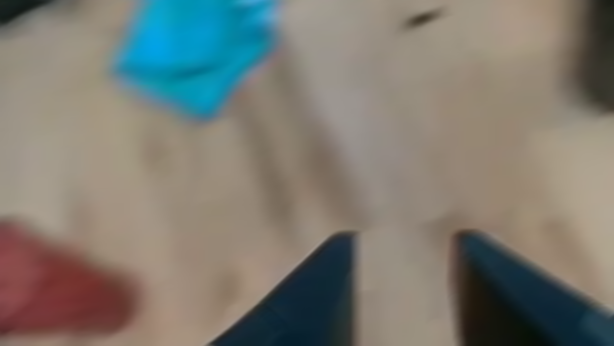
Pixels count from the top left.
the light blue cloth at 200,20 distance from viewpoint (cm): 68
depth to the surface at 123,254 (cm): 62
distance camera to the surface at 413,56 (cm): 60
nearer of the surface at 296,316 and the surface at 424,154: surface at 296,316
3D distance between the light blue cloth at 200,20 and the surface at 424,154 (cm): 30
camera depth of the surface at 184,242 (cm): 60
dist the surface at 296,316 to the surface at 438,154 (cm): 50
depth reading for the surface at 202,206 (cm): 61
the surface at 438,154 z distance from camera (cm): 56
